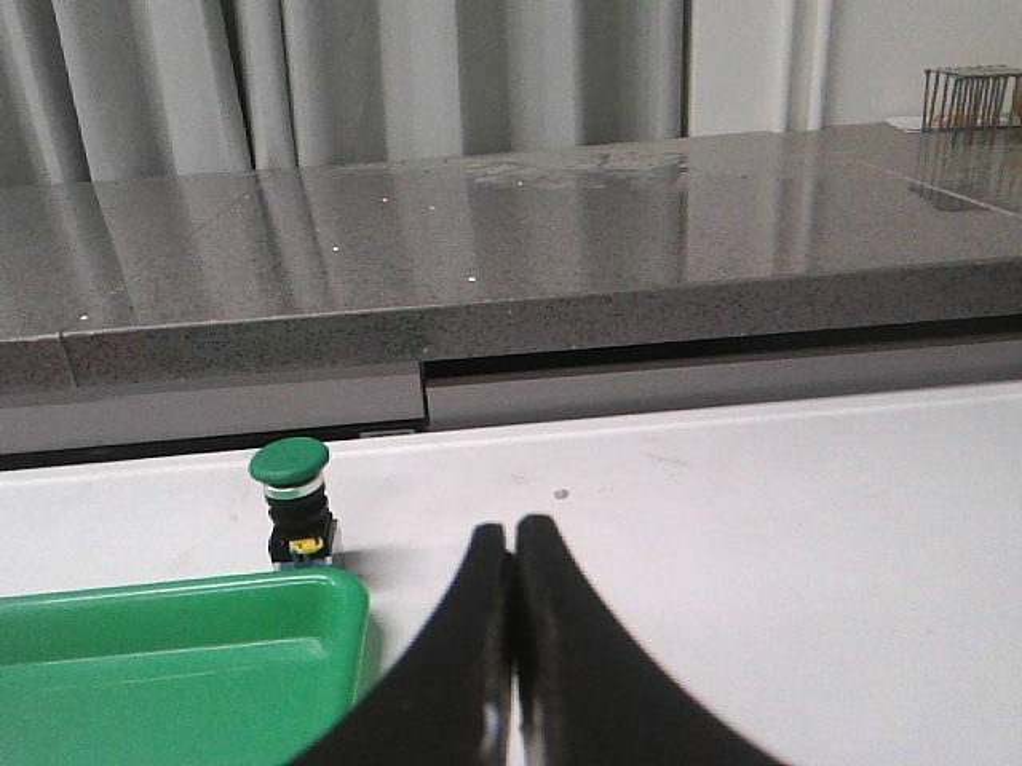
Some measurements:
Does a 8 cm opening suffice to grasp the green button at (293, 461) across its width?
(A) Yes (B) No
A

Report the depth value at the green button at (293, 461).
(A) 67.5 cm (B) 119.0 cm (C) 38.3 cm (D) 21.8 cm
C

How much distance separates the camera from the green tray at (221, 669)?
(A) 71.5 cm (B) 36.7 cm
B

